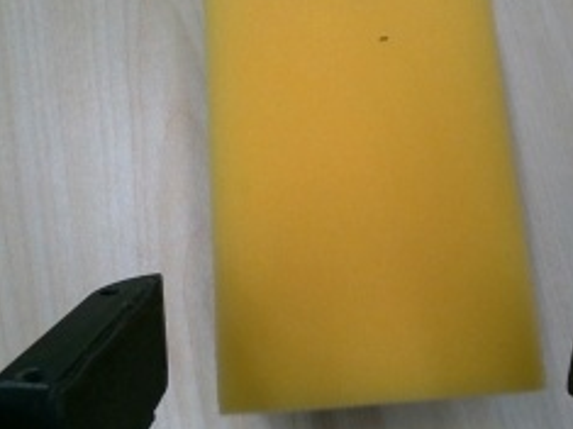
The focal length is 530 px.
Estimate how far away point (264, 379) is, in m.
0.115
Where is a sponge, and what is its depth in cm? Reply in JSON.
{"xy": [366, 179], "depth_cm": 11.9}
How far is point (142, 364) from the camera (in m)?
0.085
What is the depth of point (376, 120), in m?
0.121
